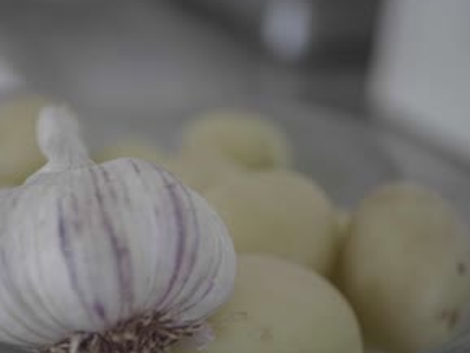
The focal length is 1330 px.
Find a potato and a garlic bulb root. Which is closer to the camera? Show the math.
Potato: pixel (275, 324), depth ≈ 28.8 cm
Garlic bulb root: pixel (90, 259), depth ≈ 26.1 cm
Compare the depths: 26.1 < 28.8
Closer to the camera: garlic bulb root
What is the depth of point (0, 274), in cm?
26.7
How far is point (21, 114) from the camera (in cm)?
40.7
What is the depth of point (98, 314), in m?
0.262
